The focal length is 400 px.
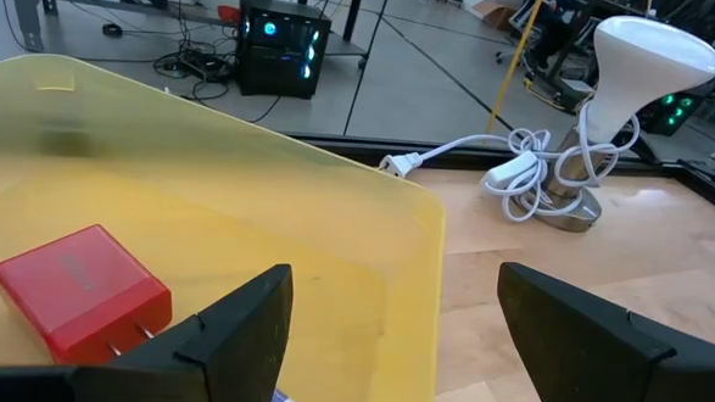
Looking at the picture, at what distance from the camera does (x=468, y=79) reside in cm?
371.1

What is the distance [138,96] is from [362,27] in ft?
12.458

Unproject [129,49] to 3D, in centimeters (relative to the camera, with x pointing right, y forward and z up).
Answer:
(-134.3, 232.1, 89.4)

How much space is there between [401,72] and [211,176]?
3.287 meters

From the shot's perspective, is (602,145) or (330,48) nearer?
(602,145)

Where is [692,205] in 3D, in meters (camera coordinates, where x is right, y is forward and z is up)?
(0.443, 0.516, -0.006)

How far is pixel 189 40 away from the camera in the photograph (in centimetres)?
254.4

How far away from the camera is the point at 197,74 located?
90.56 inches

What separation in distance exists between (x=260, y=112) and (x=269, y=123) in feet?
0.411

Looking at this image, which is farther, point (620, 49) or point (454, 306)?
point (620, 49)

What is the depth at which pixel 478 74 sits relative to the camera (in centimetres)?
391.4

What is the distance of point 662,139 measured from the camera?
374.4 centimetres

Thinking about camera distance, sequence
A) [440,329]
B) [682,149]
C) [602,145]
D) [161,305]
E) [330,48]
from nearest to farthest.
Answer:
1. [161,305]
2. [440,329]
3. [602,145]
4. [330,48]
5. [682,149]

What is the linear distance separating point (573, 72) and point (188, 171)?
4.726m

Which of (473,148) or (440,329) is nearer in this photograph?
(440,329)

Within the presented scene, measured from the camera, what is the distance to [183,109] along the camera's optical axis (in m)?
0.238

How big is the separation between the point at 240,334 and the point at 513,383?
20.0 cm

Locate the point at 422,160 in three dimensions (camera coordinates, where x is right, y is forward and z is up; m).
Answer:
(0.059, 0.361, 0.037)

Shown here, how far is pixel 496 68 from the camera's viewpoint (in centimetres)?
432.2

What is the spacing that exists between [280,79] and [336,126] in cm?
44.5

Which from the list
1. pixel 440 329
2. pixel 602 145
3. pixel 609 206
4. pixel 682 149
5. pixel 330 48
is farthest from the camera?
pixel 682 149

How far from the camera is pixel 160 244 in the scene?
22.9 centimetres

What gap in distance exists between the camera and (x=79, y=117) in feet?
0.816
